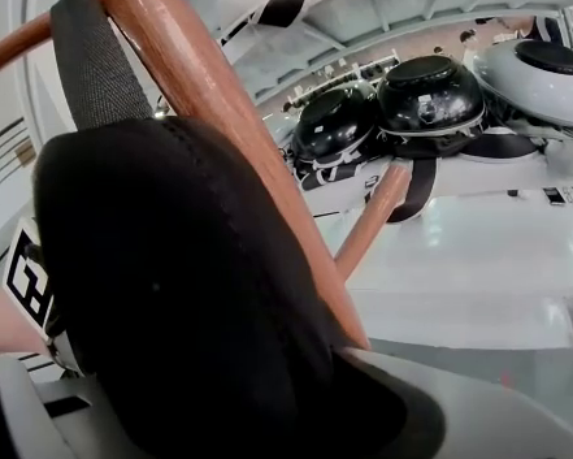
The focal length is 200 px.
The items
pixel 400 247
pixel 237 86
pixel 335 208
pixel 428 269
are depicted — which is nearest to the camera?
pixel 237 86

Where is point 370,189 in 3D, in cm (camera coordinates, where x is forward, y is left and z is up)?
(41.8, -18.5, 9.1)

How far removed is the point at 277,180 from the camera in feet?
0.323

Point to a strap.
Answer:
[90,47]

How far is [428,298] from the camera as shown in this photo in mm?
557

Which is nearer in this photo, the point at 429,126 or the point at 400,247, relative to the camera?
the point at 429,126

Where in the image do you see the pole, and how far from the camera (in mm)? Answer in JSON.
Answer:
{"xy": [207, 86], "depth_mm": 61}

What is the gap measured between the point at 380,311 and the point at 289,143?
2.310 ft

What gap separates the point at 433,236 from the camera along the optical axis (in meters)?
0.732

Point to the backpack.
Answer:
[168,294]

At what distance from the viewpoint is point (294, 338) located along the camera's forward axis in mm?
71

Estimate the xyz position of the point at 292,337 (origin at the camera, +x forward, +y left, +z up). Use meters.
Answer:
(0.071, -0.003, -0.042)

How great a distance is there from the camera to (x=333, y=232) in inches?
44.27

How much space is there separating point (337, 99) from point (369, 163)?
22.6cm

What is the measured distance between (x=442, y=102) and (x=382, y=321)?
0.639 meters

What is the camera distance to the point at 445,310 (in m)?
0.495

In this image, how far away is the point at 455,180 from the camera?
0.352 metres

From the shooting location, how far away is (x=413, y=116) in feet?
1.208

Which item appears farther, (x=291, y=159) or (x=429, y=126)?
(x=291, y=159)

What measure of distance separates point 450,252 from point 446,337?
13.21 inches
